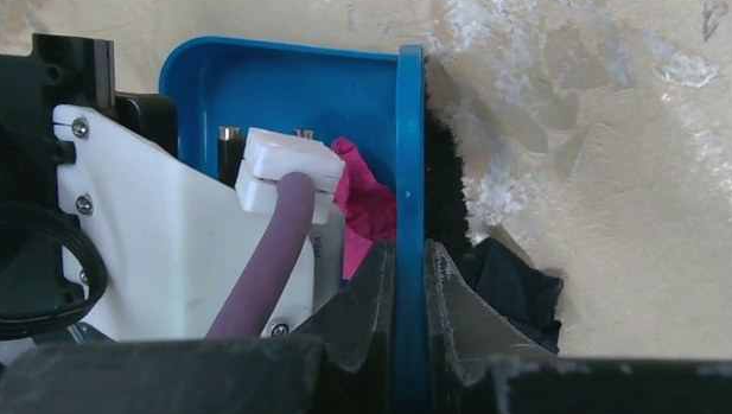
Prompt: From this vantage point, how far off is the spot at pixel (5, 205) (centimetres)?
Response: Its depth is about 14.0 centimetres.

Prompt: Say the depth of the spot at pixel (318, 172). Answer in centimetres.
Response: It's 12.2 centimetres away.

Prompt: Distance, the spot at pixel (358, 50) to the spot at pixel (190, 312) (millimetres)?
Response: Approximately 143 millimetres.

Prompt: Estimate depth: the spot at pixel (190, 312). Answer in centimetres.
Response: 12.1 centimetres, roughly.

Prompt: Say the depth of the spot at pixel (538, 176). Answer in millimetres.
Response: It's 218 millimetres away.

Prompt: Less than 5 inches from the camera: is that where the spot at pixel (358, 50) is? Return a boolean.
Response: False

